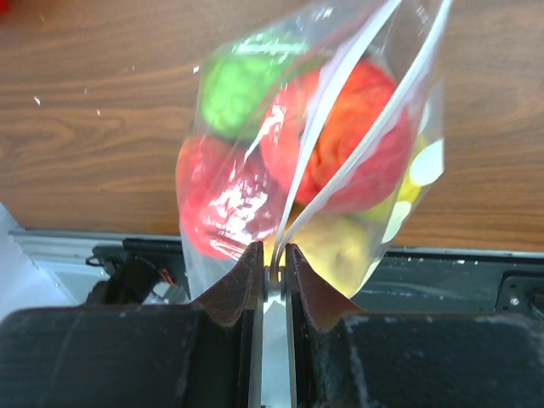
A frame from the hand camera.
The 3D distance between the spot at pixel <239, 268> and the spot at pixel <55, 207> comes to 56.0 centimetres.
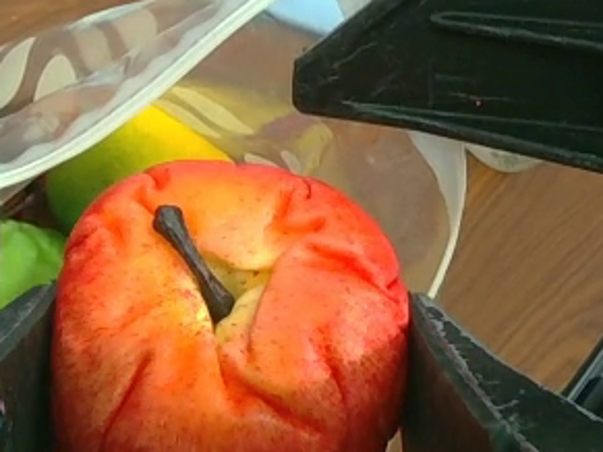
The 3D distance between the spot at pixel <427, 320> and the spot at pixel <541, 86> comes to 6.7 centimetres.
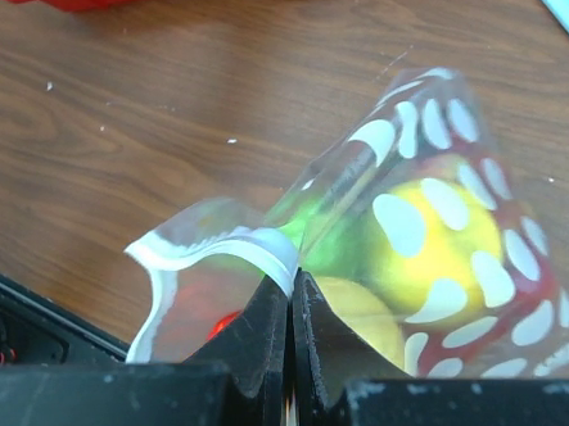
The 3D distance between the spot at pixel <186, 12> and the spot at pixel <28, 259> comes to 31.7 centimetres.
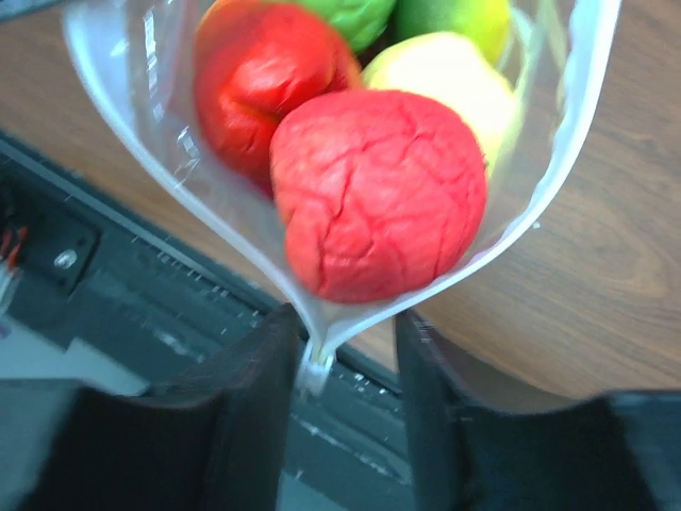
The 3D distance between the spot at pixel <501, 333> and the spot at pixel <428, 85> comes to 23.9 centimetres.
